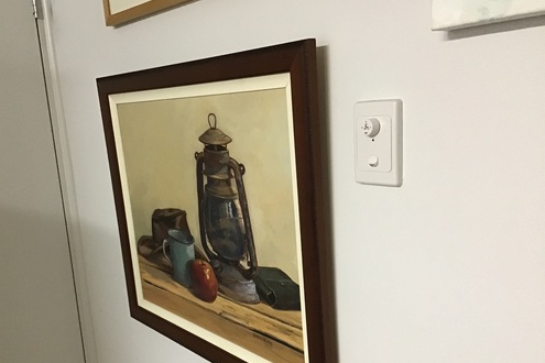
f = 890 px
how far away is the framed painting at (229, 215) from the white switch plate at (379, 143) 33.0cm.
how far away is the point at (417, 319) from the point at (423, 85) 30.8cm.
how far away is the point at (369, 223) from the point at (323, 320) 16.5cm.
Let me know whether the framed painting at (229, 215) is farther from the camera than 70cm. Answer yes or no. Yes.
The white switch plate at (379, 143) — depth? 116.5cm.
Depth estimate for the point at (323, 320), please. 127.9cm.
